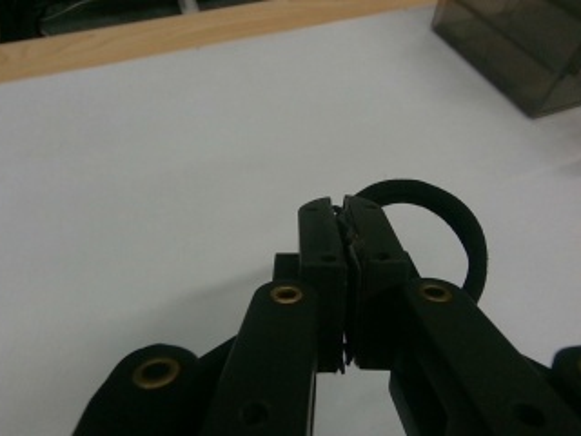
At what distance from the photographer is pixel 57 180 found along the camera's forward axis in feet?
0.82

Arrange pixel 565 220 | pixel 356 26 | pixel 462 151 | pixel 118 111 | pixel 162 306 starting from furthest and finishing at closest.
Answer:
1. pixel 356 26
2. pixel 118 111
3. pixel 462 151
4. pixel 565 220
5. pixel 162 306

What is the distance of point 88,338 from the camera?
0.19 metres

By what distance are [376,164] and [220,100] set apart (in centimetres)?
12.5

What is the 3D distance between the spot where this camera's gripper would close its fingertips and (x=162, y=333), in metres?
0.12

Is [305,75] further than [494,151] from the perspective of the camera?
Yes

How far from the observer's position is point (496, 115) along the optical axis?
28.4 centimetres

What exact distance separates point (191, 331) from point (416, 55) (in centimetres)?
28.0

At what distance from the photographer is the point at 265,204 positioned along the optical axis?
238mm

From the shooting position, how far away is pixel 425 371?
6.3 centimetres

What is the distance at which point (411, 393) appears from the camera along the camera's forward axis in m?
0.07

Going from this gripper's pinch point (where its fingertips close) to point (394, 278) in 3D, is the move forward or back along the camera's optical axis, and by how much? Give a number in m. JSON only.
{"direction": "back", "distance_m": 0.035}

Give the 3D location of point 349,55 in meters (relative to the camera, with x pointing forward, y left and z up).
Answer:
(0.326, -0.049, 0.135)

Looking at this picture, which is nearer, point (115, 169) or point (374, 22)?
point (115, 169)

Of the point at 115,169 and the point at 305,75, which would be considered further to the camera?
the point at 305,75

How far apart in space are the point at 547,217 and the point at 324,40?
0.22 m

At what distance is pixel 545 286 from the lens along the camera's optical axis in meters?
0.20

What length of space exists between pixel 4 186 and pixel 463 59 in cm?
34.9

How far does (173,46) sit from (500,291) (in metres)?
0.33

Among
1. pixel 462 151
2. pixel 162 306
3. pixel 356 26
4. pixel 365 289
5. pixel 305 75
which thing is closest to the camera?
pixel 365 289

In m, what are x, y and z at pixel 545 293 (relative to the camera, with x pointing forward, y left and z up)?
(0.203, -0.134, -0.040)

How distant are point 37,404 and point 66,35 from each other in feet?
1.09

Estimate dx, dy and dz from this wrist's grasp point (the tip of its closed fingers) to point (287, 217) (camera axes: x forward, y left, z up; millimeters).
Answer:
(119, 14, 8)

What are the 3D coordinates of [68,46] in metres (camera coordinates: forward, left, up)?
(0.360, 0.202, 0.156)

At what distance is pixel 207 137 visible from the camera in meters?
0.27

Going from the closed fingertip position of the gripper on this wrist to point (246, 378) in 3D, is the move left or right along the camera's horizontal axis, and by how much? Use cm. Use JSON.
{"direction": "left", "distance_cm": 1.8}

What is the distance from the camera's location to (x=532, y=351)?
0.608ft
